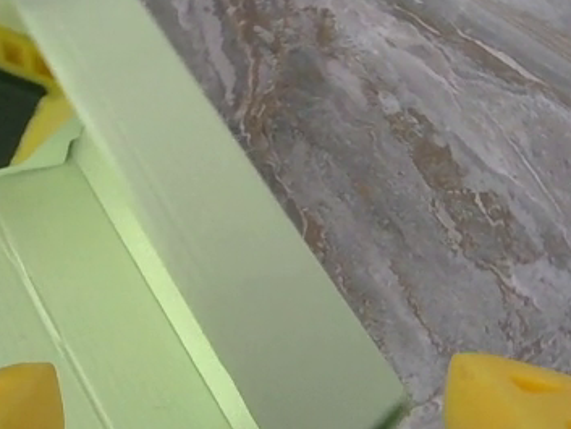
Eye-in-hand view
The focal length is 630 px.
far object point (258, 332) vs point (469, 21): point (469, 21)
point (88, 123) observed depth: 15.7 cm
point (301, 170) or point (36, 33) in front: point (36, 33)
point (301, 170) ↔ point (88, 123) distance: 23.6 cm
straight-line distance point (12, 97) to point (566, 310): 32.9 cm
